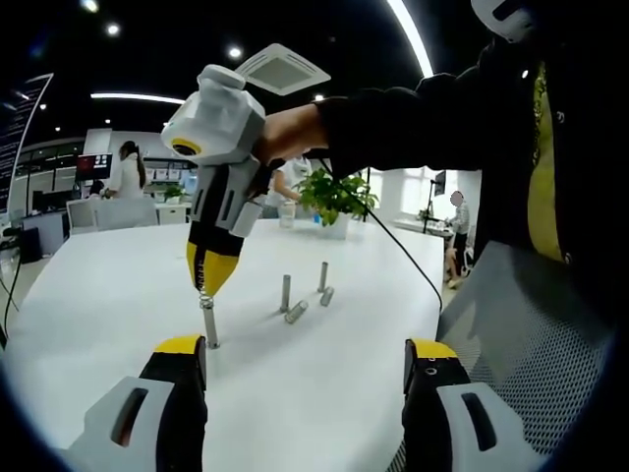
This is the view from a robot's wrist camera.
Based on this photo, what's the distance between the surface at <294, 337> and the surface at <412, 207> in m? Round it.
4.59
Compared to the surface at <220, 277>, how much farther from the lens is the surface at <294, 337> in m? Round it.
0.07
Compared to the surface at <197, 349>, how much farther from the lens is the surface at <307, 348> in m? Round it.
0.15
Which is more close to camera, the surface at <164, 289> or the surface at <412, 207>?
surface at <164, 289>
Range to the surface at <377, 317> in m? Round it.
0.31
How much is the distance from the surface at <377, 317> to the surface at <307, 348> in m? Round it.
0.14
